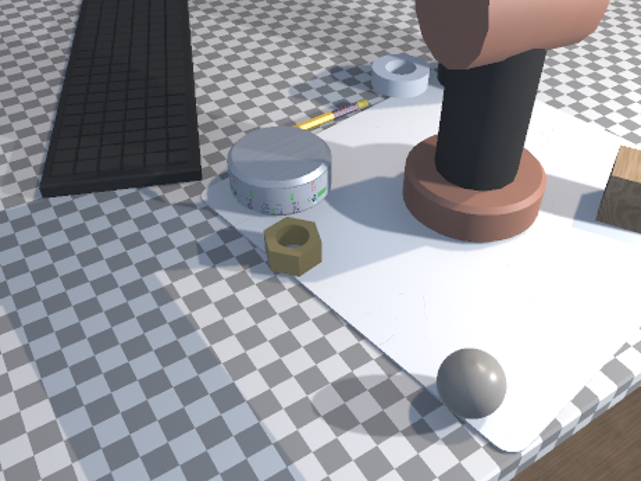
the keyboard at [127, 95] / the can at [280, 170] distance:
0.22 meters
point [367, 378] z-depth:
0.40 meters
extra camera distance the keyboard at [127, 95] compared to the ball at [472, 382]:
0.28 meters
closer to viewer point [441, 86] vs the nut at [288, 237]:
the nut at [288, 237]
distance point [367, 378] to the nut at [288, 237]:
0.13 meters
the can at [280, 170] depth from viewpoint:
0.50 meters
